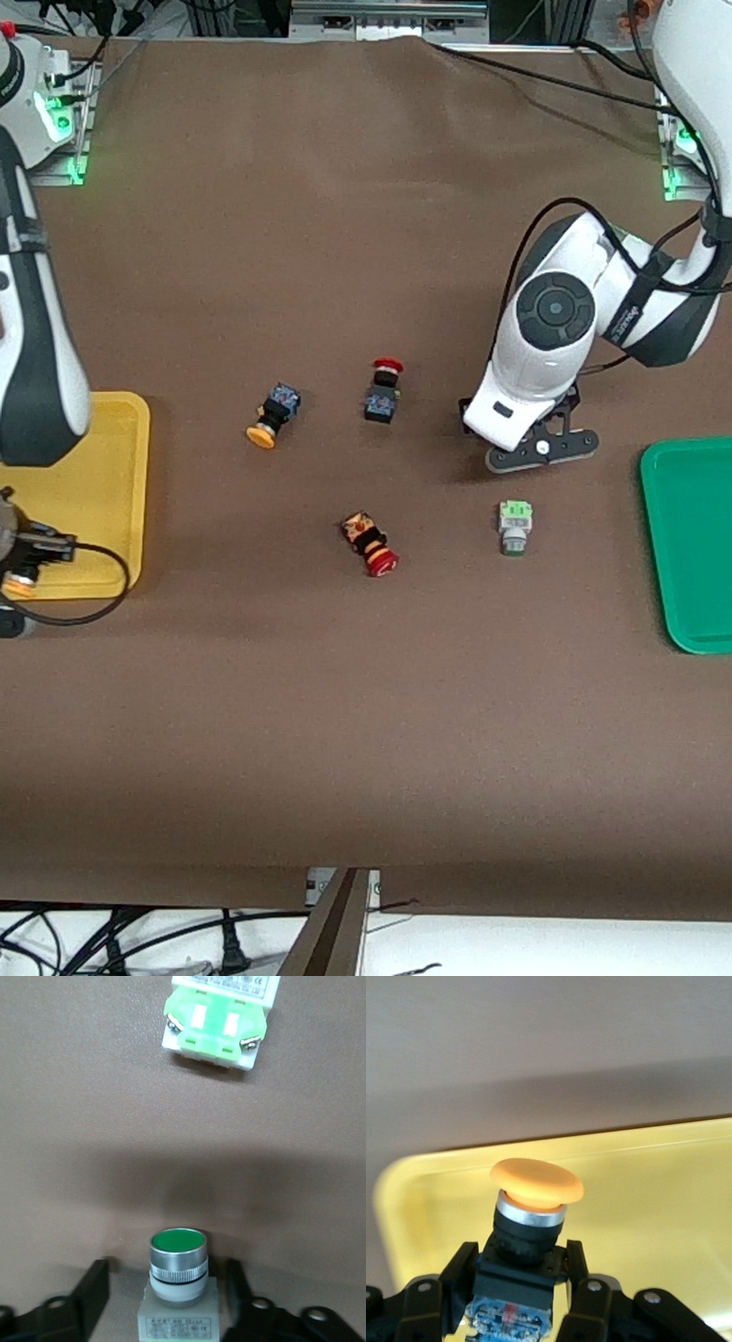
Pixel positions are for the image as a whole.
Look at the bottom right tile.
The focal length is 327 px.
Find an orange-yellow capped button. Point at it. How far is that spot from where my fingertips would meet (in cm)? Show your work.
Where the fingertips would meet: pixel (523, 1259), depth ≈ 16.4 cm
Orange-yellow capped button: pixel (535, 1183), depth ≈ 12.8 cm
Ahead = object depth - fingertip depth = 12.8 - 16.4 = -3.6 cm
Right of the fingertips ≈ 0.7 cm
Down from the fingertips ≈ -4.3 cm
Distance = sqrt(ahead^2 + right^2 + down^2) = sqrt((-3.6)^2 + 0.7^2 + (-4.3)^2) = 5.7 cm
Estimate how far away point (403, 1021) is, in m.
0.221
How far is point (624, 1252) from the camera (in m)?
0.277
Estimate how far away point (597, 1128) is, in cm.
24.8
